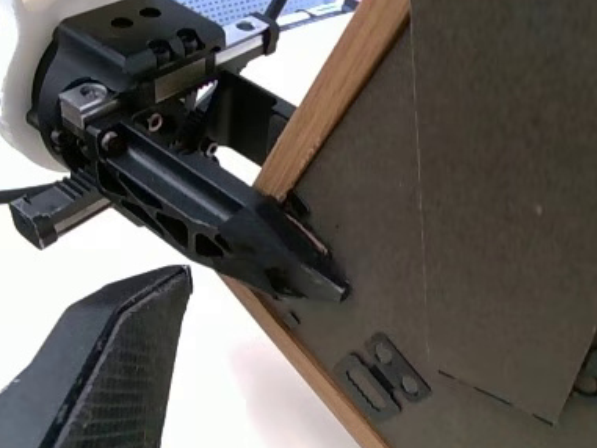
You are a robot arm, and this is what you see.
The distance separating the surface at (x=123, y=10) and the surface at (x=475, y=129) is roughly 4 inches.
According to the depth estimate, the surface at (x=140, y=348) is 3 inches from the camera.
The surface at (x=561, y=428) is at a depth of 5 inches.
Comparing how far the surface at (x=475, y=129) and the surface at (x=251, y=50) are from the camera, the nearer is the surface at (x=475, y=129).
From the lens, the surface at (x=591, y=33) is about 3 inches away.
